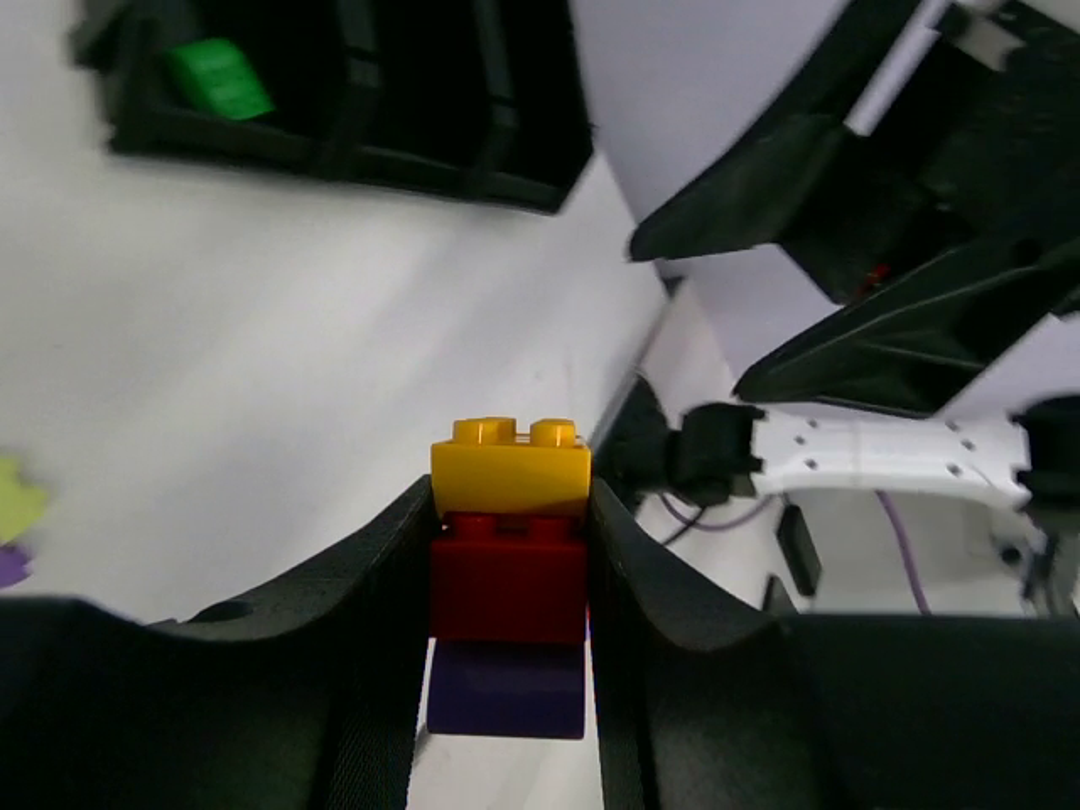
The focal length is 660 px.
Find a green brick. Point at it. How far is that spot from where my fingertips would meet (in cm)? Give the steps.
Where the fingertips would meet: pixel (511, 487), depth ≈ 14.9 cm
Green brick: pixel (218, 76), depth ≈ 36.3 cm
Ahead = object depth − fingertip depth = 36.3 − 14.9 = 21.4 cm
Right of the fingertips ≈ -17.1 cm
Down from the fingertips ≈ -20.2 cm
Total distance = √(ahead² + right² + down²) = √(21.4² + (-17.1)² + (-20.2)²) = 34.0 cm
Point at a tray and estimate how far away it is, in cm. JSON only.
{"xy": [338, 102], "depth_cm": 37.1}
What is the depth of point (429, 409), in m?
0.488
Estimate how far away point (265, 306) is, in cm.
39.5
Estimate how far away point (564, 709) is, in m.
0.121
